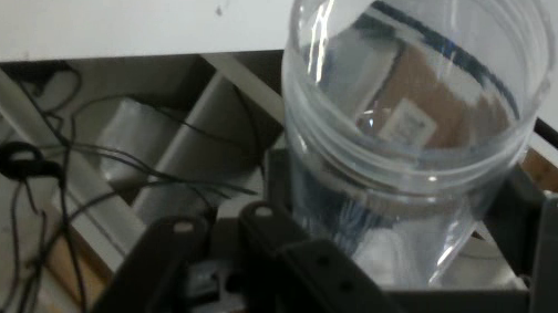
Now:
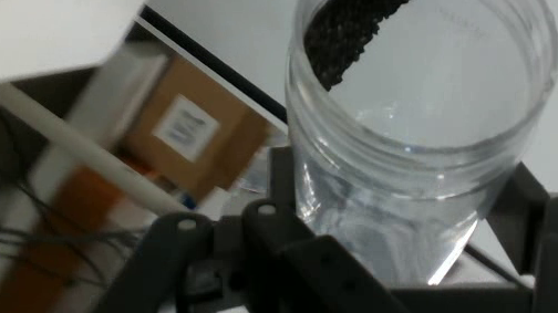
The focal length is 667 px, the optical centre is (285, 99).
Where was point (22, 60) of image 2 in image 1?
[267, 34]
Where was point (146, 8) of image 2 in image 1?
[380, 0]
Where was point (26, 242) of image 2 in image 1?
hidden
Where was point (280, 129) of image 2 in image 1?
hidden
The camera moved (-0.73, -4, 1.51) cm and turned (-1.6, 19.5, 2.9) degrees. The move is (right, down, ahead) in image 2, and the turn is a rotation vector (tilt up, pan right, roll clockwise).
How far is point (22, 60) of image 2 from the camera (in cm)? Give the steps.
Match in image 1: (267, 34)
Lens distortion: small
Without the rotation = (267, 34) rotated by (1.6, -19.5, -2.9) degrees = (24, 17)
Disparity in y = 17 − 60 = -43 px
Pixels from centre = 17 − 99 = -82 px
Depth = (focal length × move down − pixels from centre × move ahead) ÷ disparity = (667 × (-4) − (-82) × 1.51) ÷ (-43) = (-2668 − (-123.82)) ÷ (-43) = -2544.18 ÷ (-43) = 59.2 cm
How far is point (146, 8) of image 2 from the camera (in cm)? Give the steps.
Match in image 1: (380, 0)
Lens distortion: small
Without the rotation = (380, 0) rotated by (1.6, -19.5, -2.9) degrees = (145, -19)
Disparity in y = -19 − 8 = -27 px
Pixels from centre = -19 − 99 = -118 px
Depth = (focal length × move down − pixels from centre × move ahead) ÷ disparity = (667 × (-4) − (-118) × 1.51) ÷ (-27) = (-2668 − (-178.18)) ÷ (-27) = -2489.82 ÷ (-27) = 92.2 cm
